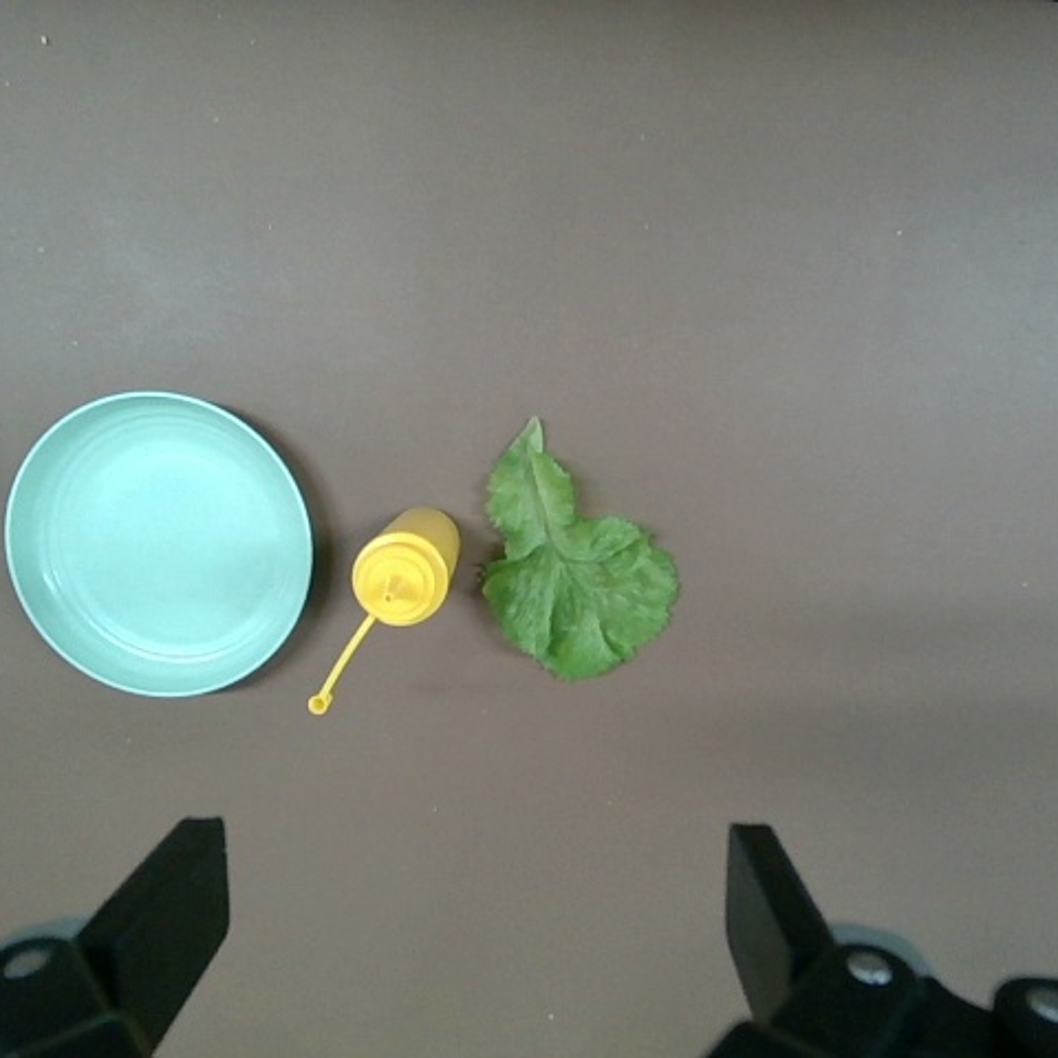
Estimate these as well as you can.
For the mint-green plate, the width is 198 millimeters.
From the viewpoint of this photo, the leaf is 556 millimeters away.
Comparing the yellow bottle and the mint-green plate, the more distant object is the mint-green plate.
